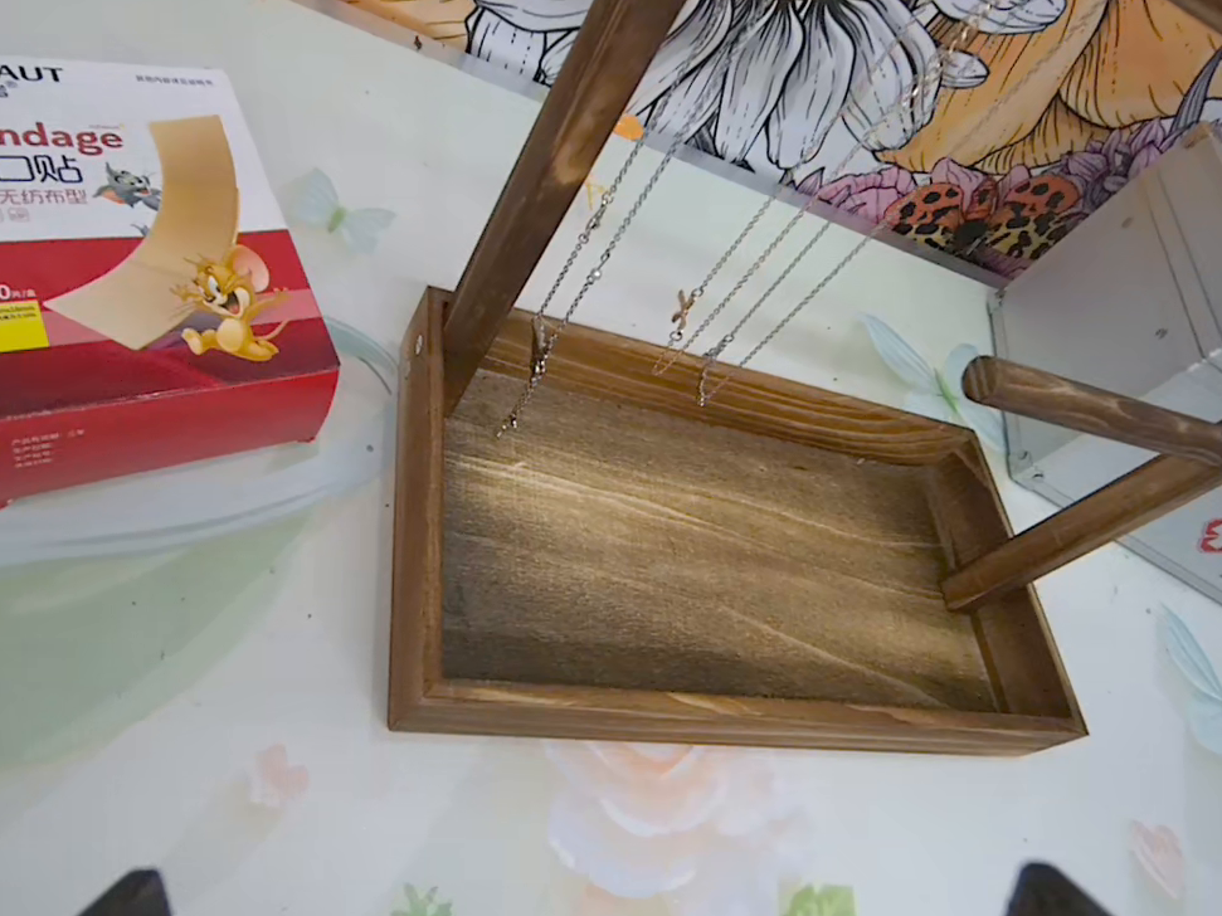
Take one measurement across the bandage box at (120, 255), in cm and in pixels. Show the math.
Actual size: about 13.6 cm
Opposite edges: (80, 62), (165, 466)
Size in the image = sqrt((165 - 80)^2 + (466 - 62)^2) = 413 px
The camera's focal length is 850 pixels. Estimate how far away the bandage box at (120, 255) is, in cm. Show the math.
Depth = focal length * actual size / size in the image = 850 * 13.6 / 413 = 28.0 cm
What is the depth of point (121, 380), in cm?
24.4
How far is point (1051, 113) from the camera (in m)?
0.561
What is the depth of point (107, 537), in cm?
26.4
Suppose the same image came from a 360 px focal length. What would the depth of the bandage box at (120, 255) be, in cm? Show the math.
Depth = focal length * actual size / size in the image = 360 * 13.6 / 413 = 11.9 cm
